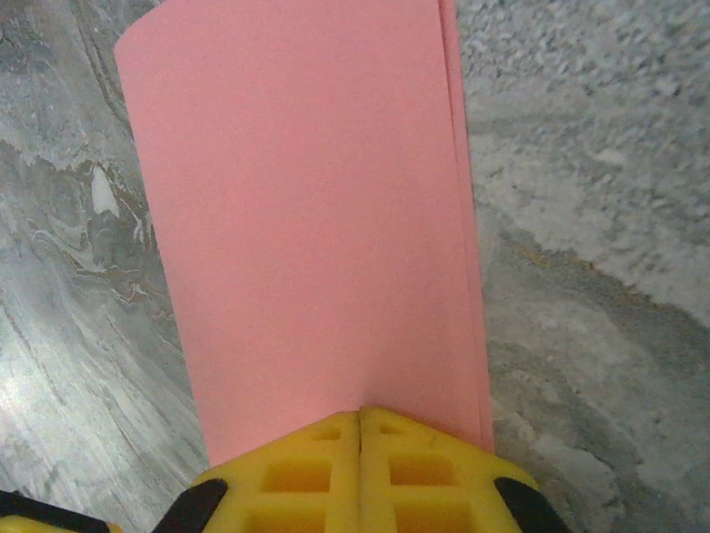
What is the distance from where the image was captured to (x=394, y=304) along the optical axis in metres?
0.08

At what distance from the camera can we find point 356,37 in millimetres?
74

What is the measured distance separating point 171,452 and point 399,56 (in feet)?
0.54

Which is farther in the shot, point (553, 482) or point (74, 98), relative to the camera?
point (74, 98)

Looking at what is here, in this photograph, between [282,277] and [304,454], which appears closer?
[304,454]

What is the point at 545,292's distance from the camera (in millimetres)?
65

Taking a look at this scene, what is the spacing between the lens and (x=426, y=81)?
0.07 m

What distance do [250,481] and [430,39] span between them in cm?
7.2

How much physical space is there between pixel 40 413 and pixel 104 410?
139mm

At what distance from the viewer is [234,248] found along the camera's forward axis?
110mm

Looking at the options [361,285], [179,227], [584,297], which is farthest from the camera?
[179,227]

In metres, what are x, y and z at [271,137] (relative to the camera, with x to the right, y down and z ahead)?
(-0.018, -0.028, 0.093)

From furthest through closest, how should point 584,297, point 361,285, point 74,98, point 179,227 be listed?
point 74,98 > point 179,227 > point 361,285 > point 584,297

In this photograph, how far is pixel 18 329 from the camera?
11.35 inches

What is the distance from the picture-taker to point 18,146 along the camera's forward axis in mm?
205

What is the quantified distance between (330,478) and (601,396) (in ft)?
0.14

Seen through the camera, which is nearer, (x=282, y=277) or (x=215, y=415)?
(x=282, y=277)

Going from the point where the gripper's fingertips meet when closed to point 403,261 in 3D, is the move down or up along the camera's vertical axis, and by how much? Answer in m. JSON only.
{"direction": "up", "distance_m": 0.036}

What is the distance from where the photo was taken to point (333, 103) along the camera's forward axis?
0.264ft

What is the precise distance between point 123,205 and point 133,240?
0.01 meters

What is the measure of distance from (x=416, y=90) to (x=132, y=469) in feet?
0.70

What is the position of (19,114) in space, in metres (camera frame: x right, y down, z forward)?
(-0.153, -0.069, 0.195)

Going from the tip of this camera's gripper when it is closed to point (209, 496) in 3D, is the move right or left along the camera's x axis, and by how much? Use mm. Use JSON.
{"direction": "left", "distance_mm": 21}

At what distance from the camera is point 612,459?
0.209 ft

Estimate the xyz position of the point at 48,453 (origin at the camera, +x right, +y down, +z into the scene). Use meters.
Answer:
(-0.224, 0.136, 0.312)

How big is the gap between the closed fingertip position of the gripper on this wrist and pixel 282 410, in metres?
0.03

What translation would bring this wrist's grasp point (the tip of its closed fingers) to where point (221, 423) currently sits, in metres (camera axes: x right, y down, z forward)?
(-0.044, 0.014, 0.042)
